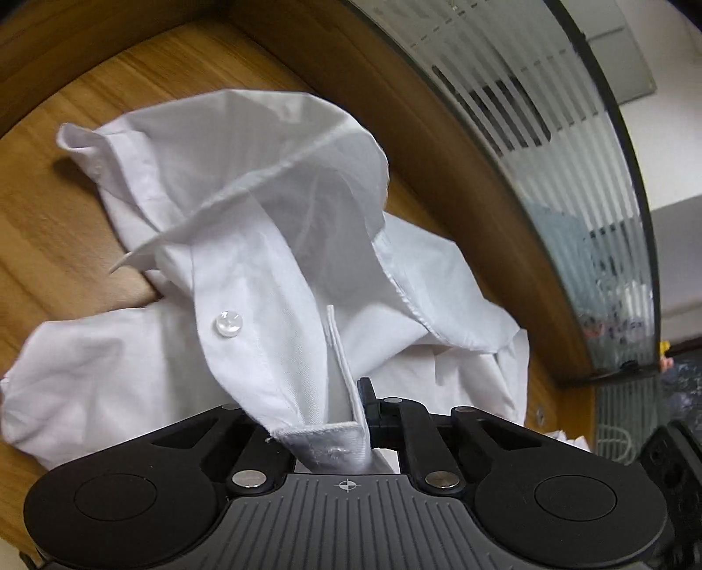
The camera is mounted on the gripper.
I need to know: is the point at x=453, y=112 over 30 cm from the camera? Answer in JSON.
Answer: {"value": true}
What's the range from the camera to the point at x=551, y=544, in cm? Answer in JSON.
Answer: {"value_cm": 4.2}
Which one is more in the foreground, the point at x=129, y=527 or the point at x=483, y=265? Answer in JSON.
Answer: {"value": "point at x=129, y=527"}
Say the depth of the point at x=506, y=197. Measure in cm. Answer in JSON.
Answer: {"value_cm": 47.3}
In this picture, how far from the camera is the point at x=246, y=70, in cm? Answer in JSON.
Answer: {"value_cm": 35.3}
What is the distance between the camera and the point at x=244, y=494, in cm? Answer in JSON.
Answer: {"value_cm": 6.1}
